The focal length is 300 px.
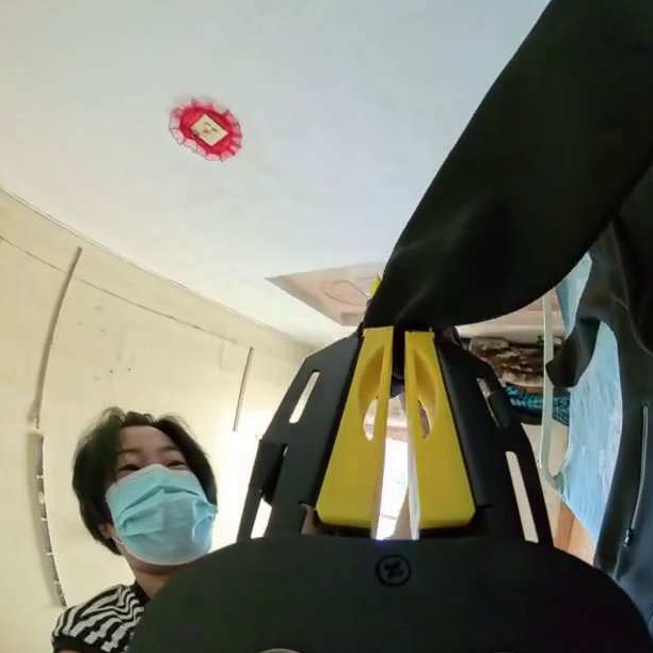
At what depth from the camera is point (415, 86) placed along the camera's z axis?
58.0 centimetres

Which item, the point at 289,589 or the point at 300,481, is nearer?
the point at 289,589

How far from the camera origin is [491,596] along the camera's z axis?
0.033m

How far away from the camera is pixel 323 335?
343.1cm

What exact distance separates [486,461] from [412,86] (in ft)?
2.702

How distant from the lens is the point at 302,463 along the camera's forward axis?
70 mm

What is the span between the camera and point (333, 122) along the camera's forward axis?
76.4cm

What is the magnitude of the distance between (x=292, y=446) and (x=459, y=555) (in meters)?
0.047

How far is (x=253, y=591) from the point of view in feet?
0.136

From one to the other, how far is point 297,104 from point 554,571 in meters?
0.967

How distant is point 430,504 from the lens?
2.23 inches

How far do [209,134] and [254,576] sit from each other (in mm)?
1150

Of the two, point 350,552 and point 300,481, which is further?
point 300,481

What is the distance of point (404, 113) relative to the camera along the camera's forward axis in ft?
2.198

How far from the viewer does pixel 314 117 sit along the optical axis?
2.503ft

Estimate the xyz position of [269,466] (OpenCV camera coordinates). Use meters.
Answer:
(-0.016, 0.035, 0.072)

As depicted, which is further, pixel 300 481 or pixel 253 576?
pixel 300 481

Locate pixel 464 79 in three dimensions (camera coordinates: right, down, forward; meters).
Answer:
(0.278, -0.579, 0.506)

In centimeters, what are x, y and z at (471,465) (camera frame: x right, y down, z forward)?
(3.4, 3.4, 6.1)
